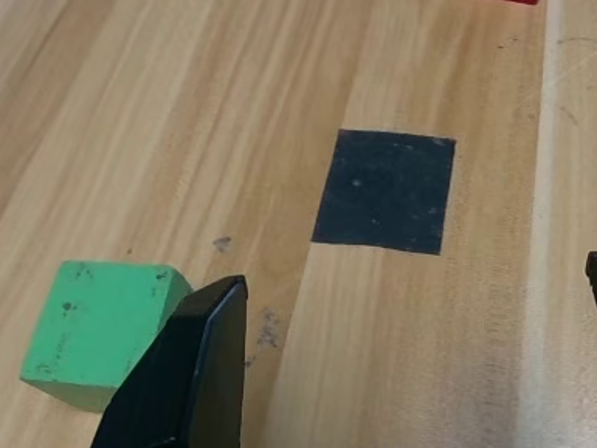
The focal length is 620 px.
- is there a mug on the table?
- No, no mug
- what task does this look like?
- Probably block pick and place
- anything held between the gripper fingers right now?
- No, nothing held
- Of point (376, 397) and point (306, 175), which one is farther from the camera?
- point (306, 175)
- Need depth of the green block @ (107, 327) from the camera. No need to be exact. Say it as you would aloud.
- nineteen centimetres
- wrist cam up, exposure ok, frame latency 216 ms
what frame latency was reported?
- The reported frame latency is 216 ms.
